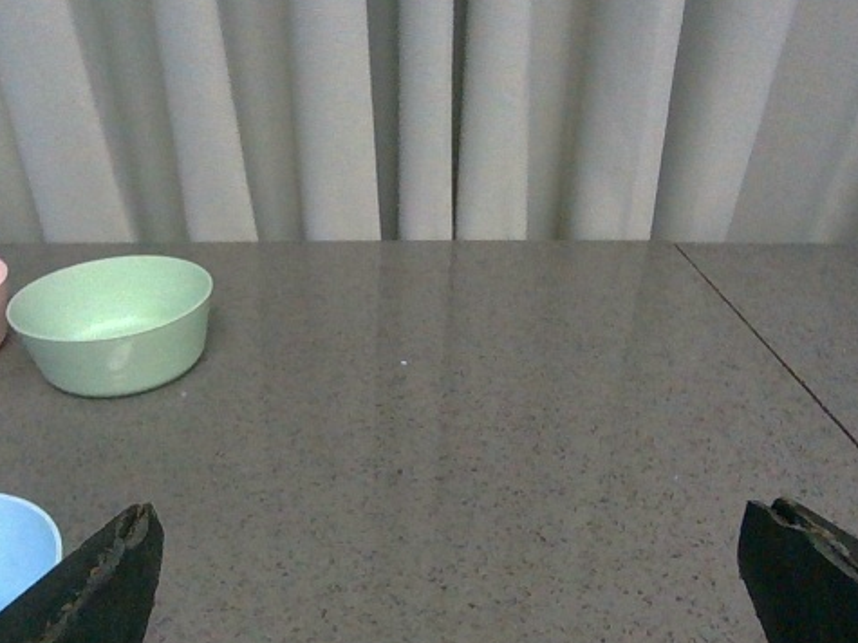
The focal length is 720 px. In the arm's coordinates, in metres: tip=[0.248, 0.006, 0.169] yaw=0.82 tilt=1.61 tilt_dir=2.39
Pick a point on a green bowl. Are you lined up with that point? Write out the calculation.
Green bowl: at (141, 340)
Spot straight below the gripper: below the picture
Error right in the picture: about -0.138 m
Error up in the picture: about 0.268 m
Picture right, in the arm's axes = (cos(yaw), sin(yaw)) = (cos(0.82), sin(0.82)) = (0.682, 0.731)
Picture up, in the arm's axes = (-sin(yaw), cos(yaw)) = (-0.731, 0.682)
Move = error right * picture right + error up * picture up = -0.138 * (0.682, 0.731) + 0.268 * (-0.731, 0.682) = (-0.290, 0.082) m
New position = tip + move = (0.248, 0.006) + (-0.290, 0.082) = (-0.042, 0.088) m
Length of the move = sqrt((-0.290)^2 + 0.082^2) = 0.301 m
Lined up (within 0.02 m)? 0.301 >= 0.02, so no
